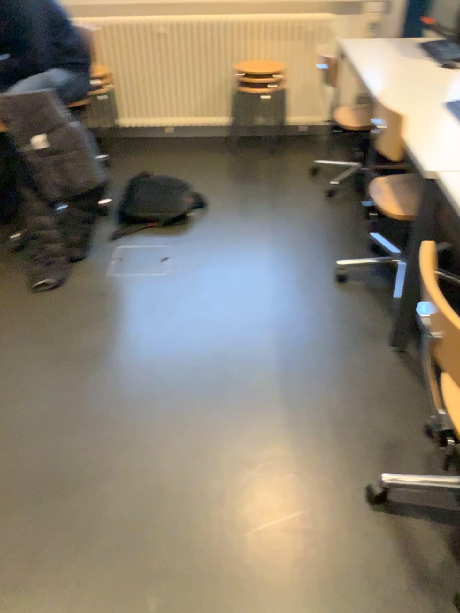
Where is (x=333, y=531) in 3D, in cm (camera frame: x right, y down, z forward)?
(29, 64, 142)

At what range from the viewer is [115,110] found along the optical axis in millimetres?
3910

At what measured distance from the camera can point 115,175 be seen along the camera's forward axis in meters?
3.76

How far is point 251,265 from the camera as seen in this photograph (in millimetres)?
2537

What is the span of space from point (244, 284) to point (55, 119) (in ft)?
3.69

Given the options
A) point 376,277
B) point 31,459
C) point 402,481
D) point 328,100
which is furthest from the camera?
point 328,100

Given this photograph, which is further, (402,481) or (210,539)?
(402,481)

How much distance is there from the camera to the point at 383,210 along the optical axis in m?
2.23

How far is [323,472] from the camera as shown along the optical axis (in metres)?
1.58

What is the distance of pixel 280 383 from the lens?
1.89 m

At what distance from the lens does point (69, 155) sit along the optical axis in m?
2.38

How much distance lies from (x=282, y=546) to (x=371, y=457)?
0.42 metres

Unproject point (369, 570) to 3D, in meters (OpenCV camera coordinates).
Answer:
(0.37, 0.71, 1.34)

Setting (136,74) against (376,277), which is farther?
(136,74)

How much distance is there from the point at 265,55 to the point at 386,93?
1.36m

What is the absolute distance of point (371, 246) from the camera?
8.75 feet

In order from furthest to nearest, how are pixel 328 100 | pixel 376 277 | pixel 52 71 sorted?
pixel 328 100
pixel 52 71
pixel 376 277

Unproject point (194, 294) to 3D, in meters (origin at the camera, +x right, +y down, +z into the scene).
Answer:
(-0.16, -0.02, 2.35)

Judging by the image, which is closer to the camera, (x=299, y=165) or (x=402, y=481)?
(x=402, y=481)

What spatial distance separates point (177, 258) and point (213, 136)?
1.73m

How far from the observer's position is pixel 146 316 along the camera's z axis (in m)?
2.22

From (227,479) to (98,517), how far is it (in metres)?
0.39

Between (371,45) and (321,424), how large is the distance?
8.43ft
